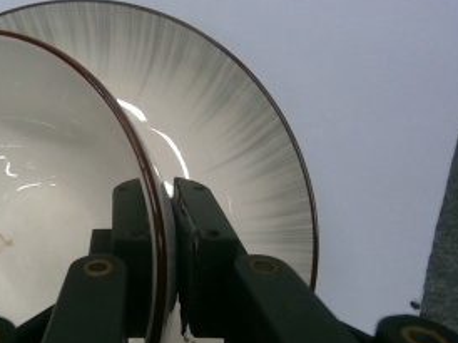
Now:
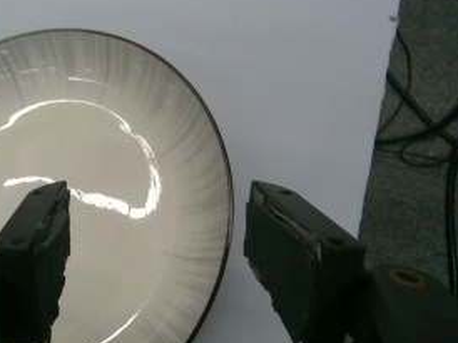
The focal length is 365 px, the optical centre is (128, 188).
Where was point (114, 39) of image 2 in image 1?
[168, 21]
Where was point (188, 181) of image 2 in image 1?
[248, 202]
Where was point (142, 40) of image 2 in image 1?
[186, 17]
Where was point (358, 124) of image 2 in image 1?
[432, 143]
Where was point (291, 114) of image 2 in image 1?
[359, 125]
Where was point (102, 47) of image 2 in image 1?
[151, 29]
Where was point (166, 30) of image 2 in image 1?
[214, 6]
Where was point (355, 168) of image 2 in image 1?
[425, 193]
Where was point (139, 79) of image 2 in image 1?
[194, 73]
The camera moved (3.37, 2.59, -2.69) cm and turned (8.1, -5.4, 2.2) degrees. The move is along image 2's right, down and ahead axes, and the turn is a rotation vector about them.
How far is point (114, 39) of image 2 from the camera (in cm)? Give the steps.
In image 1: (168, 21)
Lens distortion: small
With the camera's turn undone = (168, 21) rotated by (-8.1, 5.4, -2.2) degrees = (195, 76)
Disparity in x = 195 − 114 = 81 px
Pixels from centre = 195 − 128 = 67 px
Depth = (focal length × move right − pixels from centre × move ahead) / disparity = (365 × 3.37 − 67 × (-2.69)) / 81 = (1230.05 − (-180.23)) / 81 = 1410.28 / 81 = 17.4 cm
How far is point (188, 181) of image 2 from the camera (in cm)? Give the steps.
In image 1: (248, 202)
Lens distortion: small
With the camera's turn undone = (248, 202) rotated by (-8.1, 5.4, -2.2) degrees = (291, 250)
Disparity in x = 291 − 188 = 103 px
Pixels from centre = 291 − 128 = 163 px
Depth = (focal length × move right − pixels from centre × move ahead) / disparity = (365 × 3.37 − 163 × (-2.69)) / 103 = (1230.05 − (-438.47)) / 103 = 1668.52 / 103 = 16.2 cm
